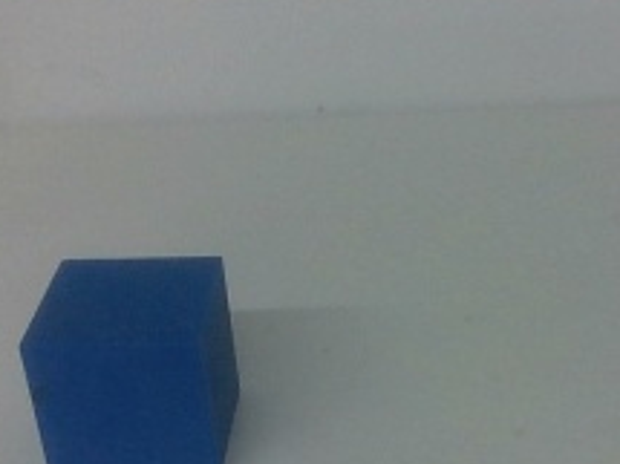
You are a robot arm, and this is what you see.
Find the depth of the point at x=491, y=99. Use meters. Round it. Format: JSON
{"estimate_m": 0.63}
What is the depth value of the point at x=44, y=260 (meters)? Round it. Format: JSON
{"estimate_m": 0.53}
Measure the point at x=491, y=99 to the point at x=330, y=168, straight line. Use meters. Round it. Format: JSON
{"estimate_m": 0.09}
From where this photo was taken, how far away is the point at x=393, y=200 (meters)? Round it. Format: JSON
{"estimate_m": 0.56}
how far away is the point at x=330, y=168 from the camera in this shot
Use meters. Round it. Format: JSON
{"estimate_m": 0.59}
